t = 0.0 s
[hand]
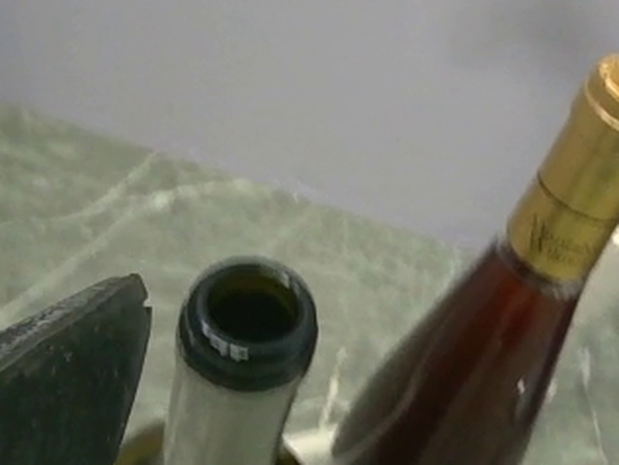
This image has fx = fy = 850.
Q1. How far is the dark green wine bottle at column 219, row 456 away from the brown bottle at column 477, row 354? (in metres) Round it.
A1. 0.11 m

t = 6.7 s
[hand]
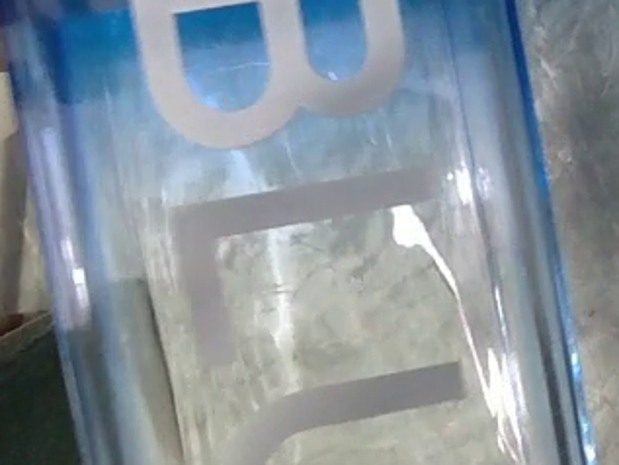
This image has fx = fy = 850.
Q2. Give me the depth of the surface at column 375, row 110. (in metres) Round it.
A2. 0.09 m

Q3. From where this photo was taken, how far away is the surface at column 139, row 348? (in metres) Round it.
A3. 0.10 m

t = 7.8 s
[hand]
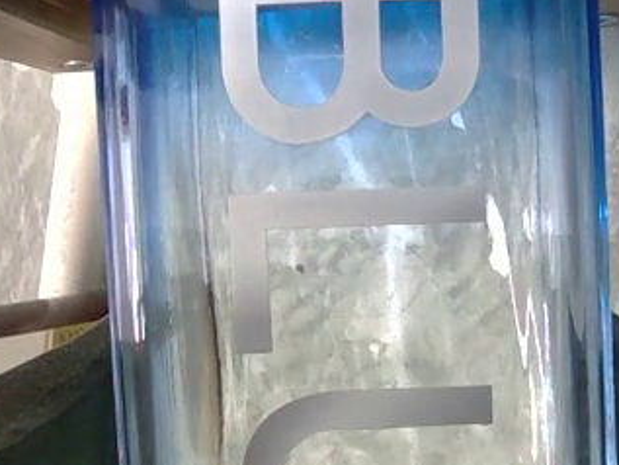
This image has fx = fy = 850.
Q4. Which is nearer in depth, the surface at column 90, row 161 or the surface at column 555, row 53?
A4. the surface at column 555, row 53

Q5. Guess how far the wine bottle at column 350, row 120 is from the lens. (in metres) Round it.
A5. 0.10 m

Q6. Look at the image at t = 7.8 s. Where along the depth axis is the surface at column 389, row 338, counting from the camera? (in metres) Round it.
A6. 0.10 m

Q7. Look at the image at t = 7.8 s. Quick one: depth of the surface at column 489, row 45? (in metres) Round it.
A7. 0.10 m

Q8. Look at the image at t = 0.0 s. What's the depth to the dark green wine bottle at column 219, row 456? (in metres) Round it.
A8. 0.20 m

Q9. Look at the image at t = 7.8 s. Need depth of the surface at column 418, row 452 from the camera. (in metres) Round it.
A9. 0.10 m

